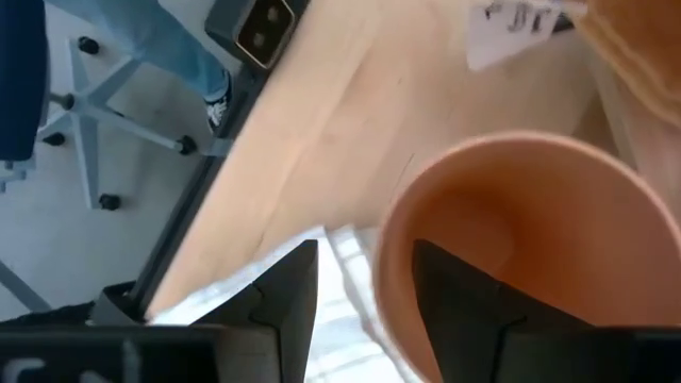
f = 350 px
Operator: From this vantage point, how far off is the point at <68, 267>? Answer in meters. Digits only.
Robot: 1.296
Operator: How far back from the lens is the point at <459, 64>? Answer in meters. Digits only.
Robot: 0.221
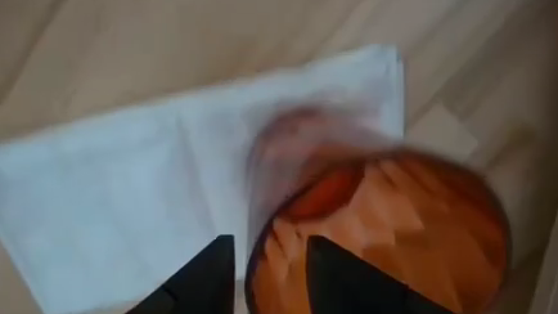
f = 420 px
Operator: From this vantage point, how far off is the point at <350, 287>? Answer in meters. Digits only.
Robot: 0.076
Operator: How far back from the lens is the point at <316, 112>? Answer in meters. Digits only.
Robot: 0.224
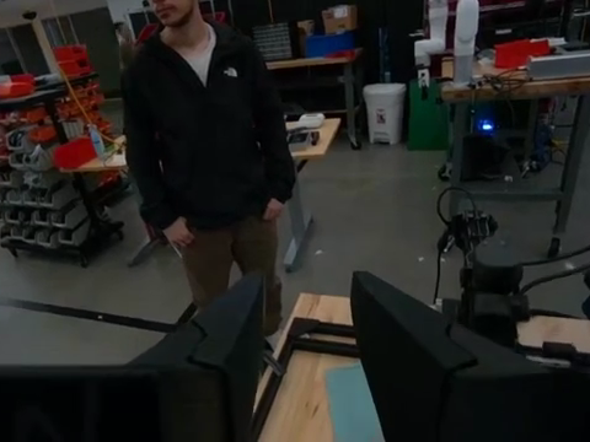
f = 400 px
Operator: From this vantage point, how far off is the point at <259, 203>? Answer in meters. Digits only.
Robot: 1.441
Operator: How far back from the lens is the point at <342, 216>? Answer in meters. Digits only.
Robot: 3.312
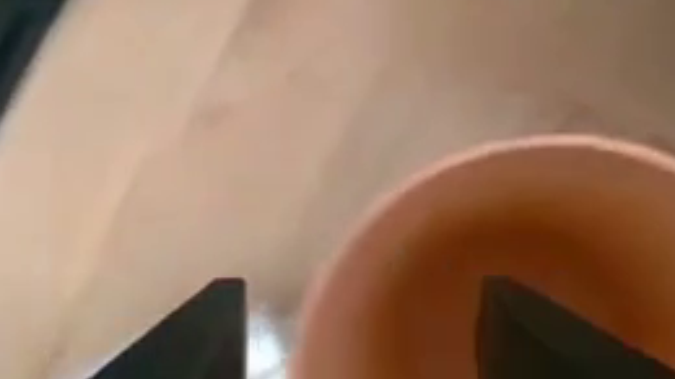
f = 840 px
Operator: From this vantage point, how far off is the point at <419, 177>? Answer in meters. Digits only.
Robot: 0.122
Operator: How far back from the lens is the point at <48, 203>? Answer in meters. Digits only.
Robot: 0.268
